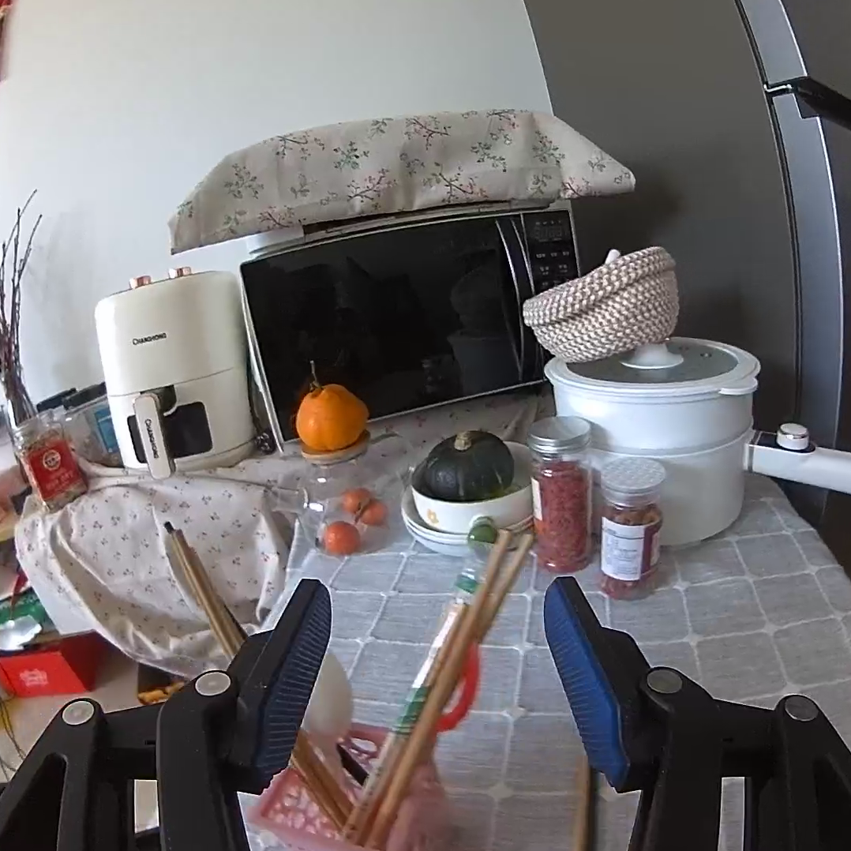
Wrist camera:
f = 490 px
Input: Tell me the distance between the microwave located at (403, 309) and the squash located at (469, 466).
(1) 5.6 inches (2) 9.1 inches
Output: 2
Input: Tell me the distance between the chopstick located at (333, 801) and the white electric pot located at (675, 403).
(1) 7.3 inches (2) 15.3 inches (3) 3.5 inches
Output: 2
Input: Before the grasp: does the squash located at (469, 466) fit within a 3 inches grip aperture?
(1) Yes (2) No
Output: 2
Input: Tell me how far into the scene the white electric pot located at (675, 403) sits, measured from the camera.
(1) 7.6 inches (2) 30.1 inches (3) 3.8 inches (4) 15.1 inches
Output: 4
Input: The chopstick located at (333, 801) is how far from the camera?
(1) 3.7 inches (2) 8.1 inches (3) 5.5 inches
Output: 2
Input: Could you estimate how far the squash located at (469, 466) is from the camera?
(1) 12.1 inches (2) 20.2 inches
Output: 2
